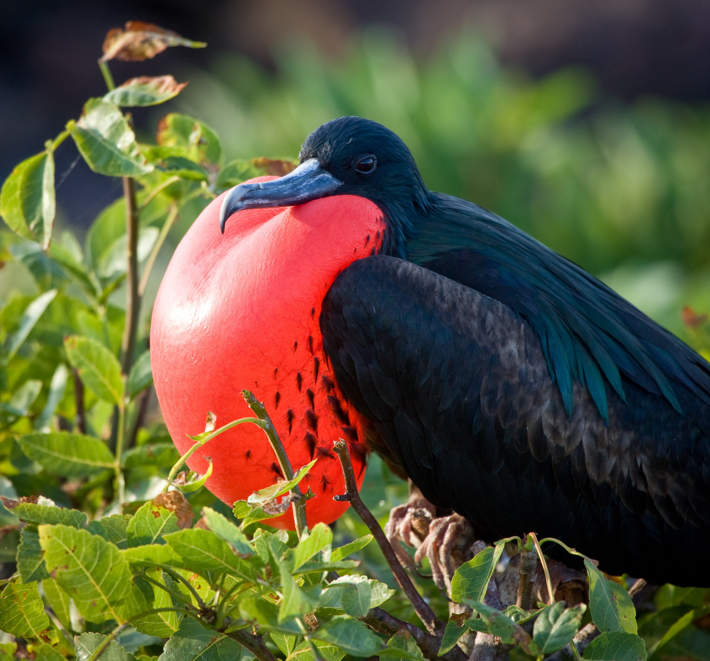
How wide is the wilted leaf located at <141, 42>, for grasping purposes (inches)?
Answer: 1.1in
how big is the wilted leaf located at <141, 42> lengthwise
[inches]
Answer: 2.8in
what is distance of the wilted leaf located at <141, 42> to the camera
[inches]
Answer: 35.0in
